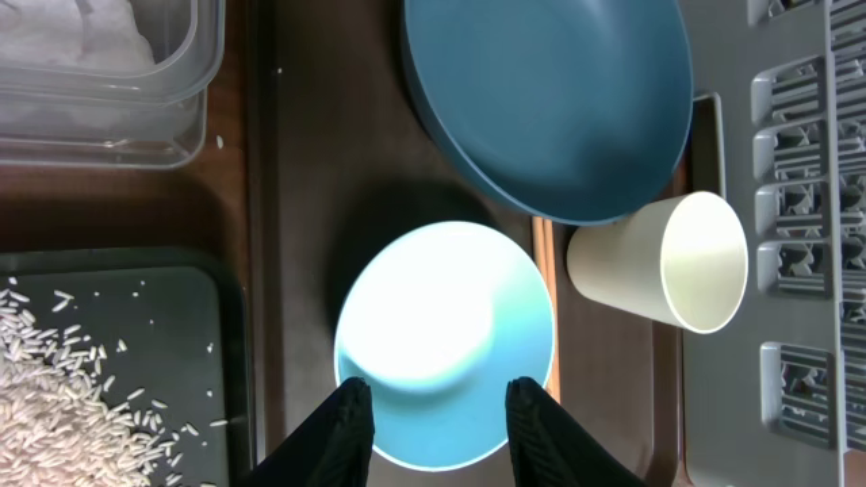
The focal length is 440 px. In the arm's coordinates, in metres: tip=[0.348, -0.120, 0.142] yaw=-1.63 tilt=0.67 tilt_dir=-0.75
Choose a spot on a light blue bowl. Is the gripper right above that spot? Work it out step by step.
Light blue bowl: at (452, 277)
Where the gripper would land: (305, 318)
Error right in the image ≈ 0.081 m
Error up in the image ≈ 0.021 m
Image right, in the arm's axes = (cos(yaw), sin(yaw)) = (cos(-1.63), sin(-1.63)) = (-0.059, -0.998)
Image up, in the arm's axes = (-sin(yaw), cos(yaw)) = (0.998, -0.059)
Move = error right × image right + error up × image up = 0.081 × (-0.059, -0.998) + 0.021 × (0.998, -0.059) = (0.016, -0.082) m
Goal = tip + move = (0.348, -0.120) + (0.016, -0.082) = (0.364, -0.202) m
Distance to move = √(0.016² + (-0.082)²) = 0.084 m
Lined up (within 0.02 m)? 0.084 ≥ 0.02, so no
